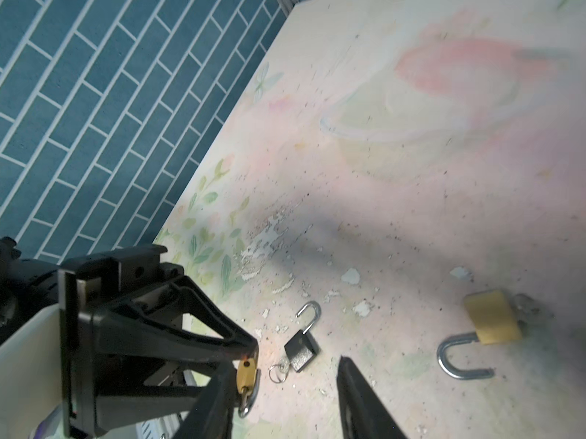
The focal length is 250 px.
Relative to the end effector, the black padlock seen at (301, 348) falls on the right.
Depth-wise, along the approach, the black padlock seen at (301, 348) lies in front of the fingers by 12.7 cm.
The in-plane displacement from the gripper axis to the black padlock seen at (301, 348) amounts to 2.4 cm to the right and 14.5 cm down.
